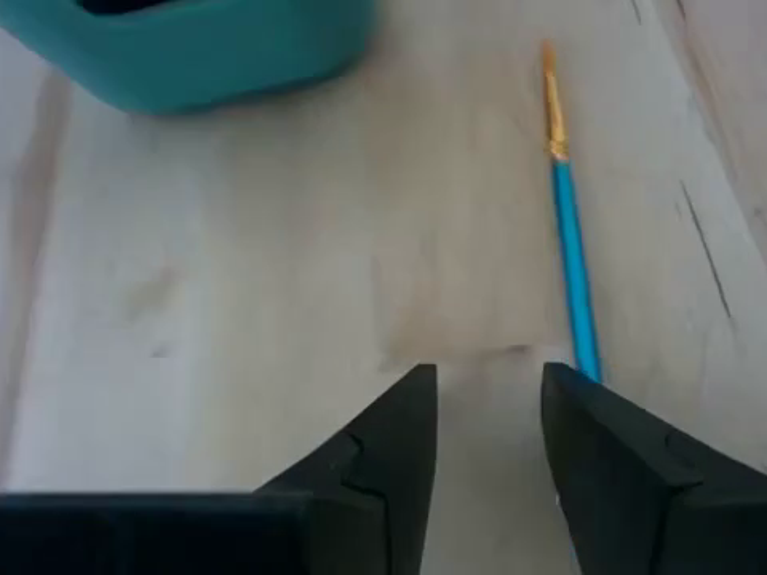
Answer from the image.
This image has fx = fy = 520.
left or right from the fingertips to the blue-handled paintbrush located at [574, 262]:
Right
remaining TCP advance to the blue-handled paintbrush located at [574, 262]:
0.7 inches
